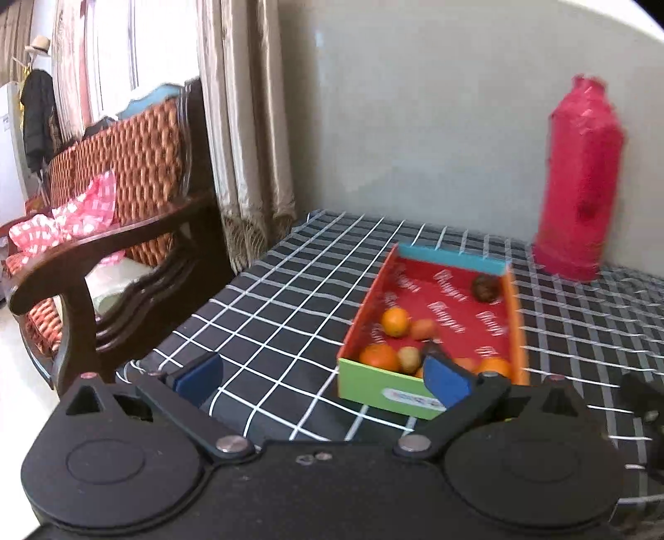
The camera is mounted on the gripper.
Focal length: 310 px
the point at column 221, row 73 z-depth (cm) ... 54.3
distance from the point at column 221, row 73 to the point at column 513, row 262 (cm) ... 72.0
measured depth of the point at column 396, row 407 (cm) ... 26.1
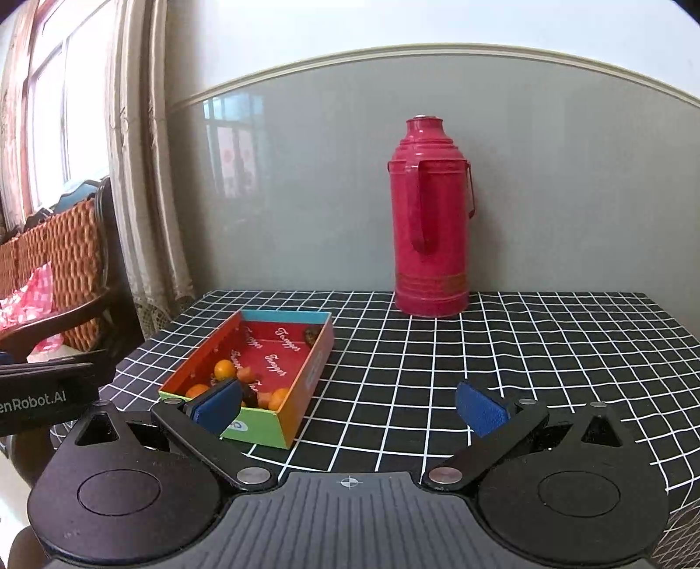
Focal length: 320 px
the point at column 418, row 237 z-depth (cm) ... 52.4
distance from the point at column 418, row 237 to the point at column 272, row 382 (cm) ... 32.3
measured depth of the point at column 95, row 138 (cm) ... 91.6
